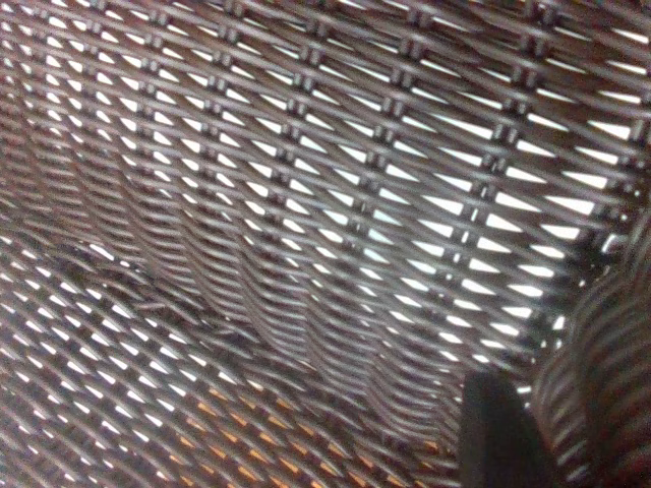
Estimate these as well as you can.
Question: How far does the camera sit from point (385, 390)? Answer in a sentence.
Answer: The z-distance from the camera to point (385, 390) is 20.2 centimeters.

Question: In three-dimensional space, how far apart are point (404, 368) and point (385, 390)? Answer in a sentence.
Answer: From point (404, 368) to point (385, 390) it is 1.4 centimeters.

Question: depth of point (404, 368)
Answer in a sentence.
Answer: The depth at point (404, 368) is 19.2 centimeters.

